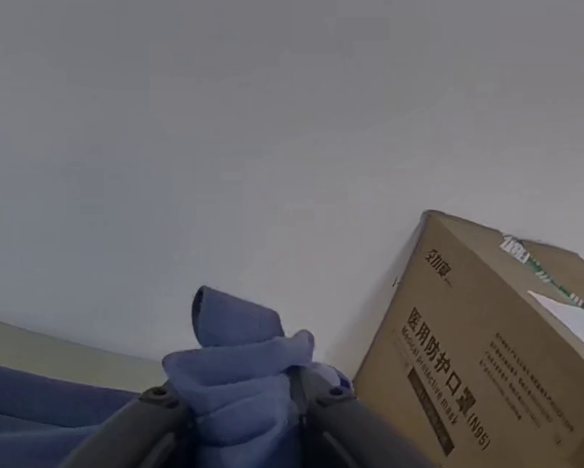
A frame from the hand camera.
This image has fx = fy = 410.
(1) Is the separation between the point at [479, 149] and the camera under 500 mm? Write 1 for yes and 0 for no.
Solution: 0
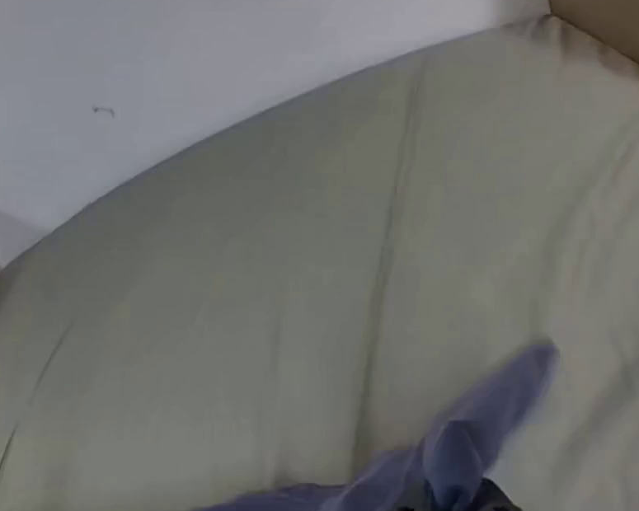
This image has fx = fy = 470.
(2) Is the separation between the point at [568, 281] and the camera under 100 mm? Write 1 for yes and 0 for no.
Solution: 0
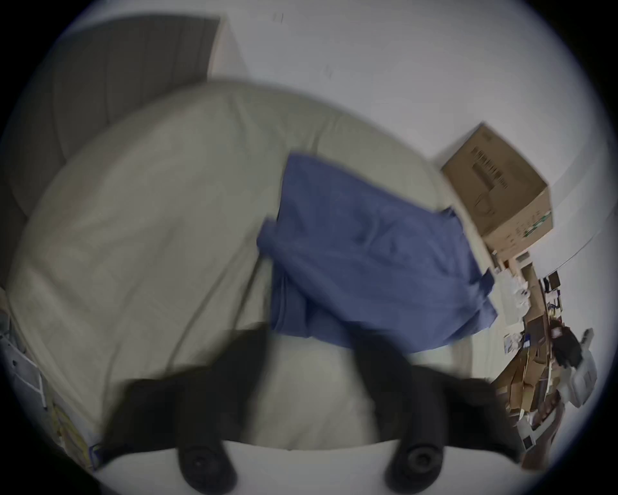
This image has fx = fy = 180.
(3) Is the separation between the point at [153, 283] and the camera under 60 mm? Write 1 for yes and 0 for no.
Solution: 0
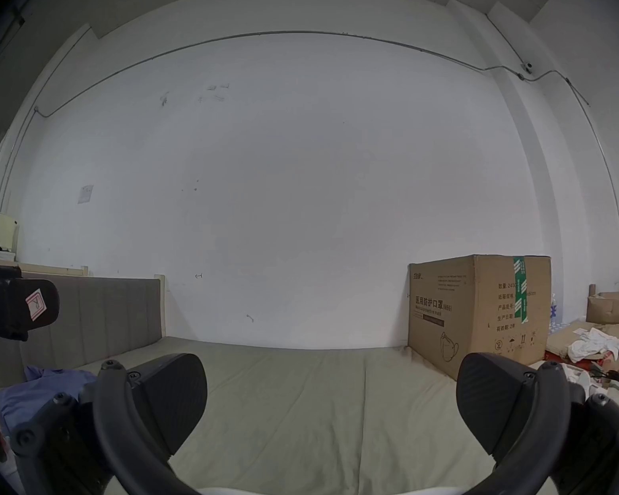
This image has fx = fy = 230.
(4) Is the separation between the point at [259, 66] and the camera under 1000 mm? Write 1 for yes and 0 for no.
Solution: 0
